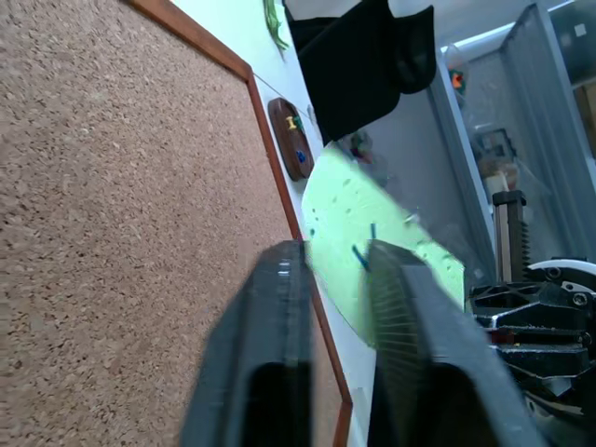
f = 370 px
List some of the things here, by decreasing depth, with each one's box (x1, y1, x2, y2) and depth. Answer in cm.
- green leafy object: [264, 0, 290, 50], 53.1 cm
- brown wooden board eraser: [268, 98, 314, 182], 39.1 cm
- cork board: [0, 0, 291, 446], 13.1 cm
- light green paper: [302, 145, 465, 346], 12.2 cm

